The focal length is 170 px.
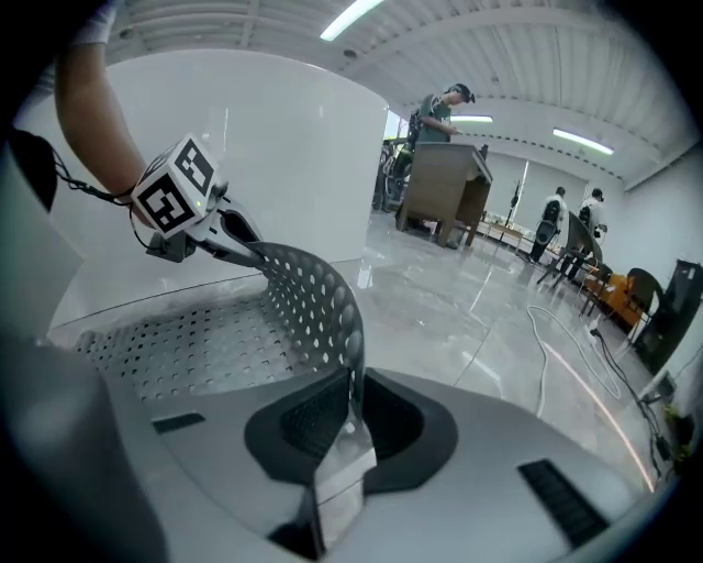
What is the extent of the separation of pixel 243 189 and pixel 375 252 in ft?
1.856

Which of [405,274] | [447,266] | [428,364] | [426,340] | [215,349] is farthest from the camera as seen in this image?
[447,266]

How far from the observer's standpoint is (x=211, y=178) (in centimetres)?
15.1

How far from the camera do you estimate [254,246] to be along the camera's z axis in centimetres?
23.0

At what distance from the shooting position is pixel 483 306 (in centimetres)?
46.5

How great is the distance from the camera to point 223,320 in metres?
0.268

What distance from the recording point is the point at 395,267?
62.2cm

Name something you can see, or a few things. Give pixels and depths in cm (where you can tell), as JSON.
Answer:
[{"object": "wooden desk", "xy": [444, 183], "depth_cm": 97.2}, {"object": "mat", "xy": [298, 296]}]

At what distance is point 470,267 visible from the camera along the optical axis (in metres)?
0.816

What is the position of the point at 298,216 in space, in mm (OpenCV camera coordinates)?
(-150, -196, 428)

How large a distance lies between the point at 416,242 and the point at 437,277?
588mm

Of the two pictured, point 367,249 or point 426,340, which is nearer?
point 426,340

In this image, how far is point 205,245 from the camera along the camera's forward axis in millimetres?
172

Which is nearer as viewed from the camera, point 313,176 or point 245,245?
point 245,245

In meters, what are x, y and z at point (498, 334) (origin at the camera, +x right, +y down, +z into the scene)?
(0.384, 0.126, 0.347)

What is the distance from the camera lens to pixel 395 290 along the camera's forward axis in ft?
1.538

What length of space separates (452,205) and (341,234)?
933mm

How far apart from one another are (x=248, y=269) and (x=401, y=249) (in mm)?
740
